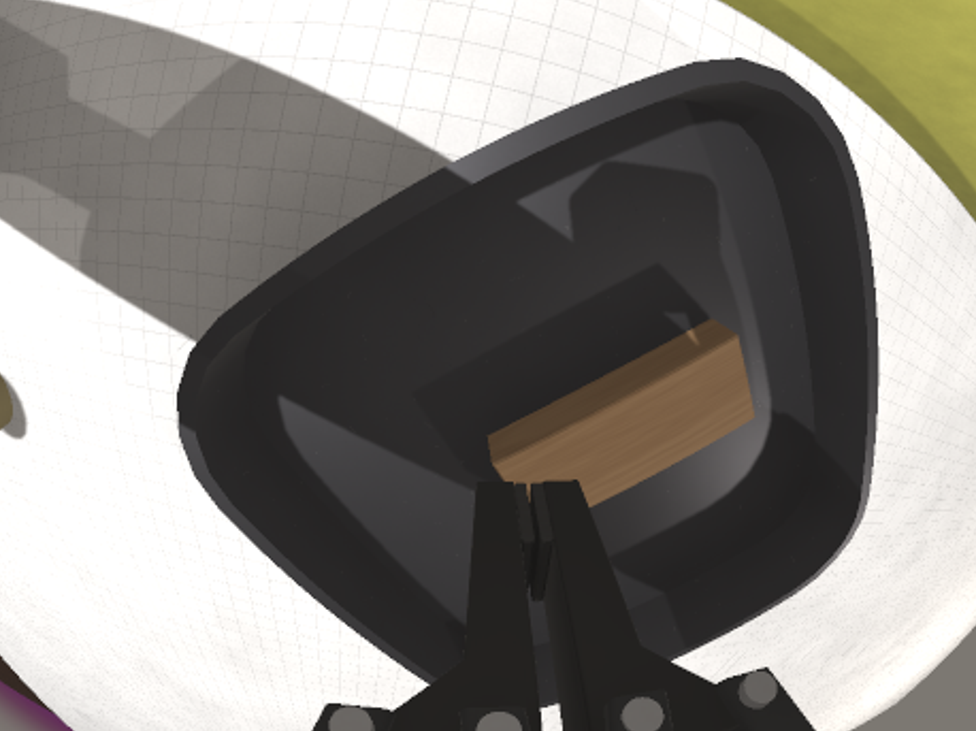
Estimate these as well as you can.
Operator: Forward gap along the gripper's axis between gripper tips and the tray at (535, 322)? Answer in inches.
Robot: Approx. 2.0 in.
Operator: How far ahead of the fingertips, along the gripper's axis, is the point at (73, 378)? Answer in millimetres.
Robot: Approx. 44 mm.
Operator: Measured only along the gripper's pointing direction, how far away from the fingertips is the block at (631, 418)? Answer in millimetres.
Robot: Approx. 35 mm.
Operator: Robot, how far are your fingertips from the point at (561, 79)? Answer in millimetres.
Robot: Approx. 101 mm.
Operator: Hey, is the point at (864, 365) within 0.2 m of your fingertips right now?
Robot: Yep.
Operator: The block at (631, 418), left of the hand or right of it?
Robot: Right.
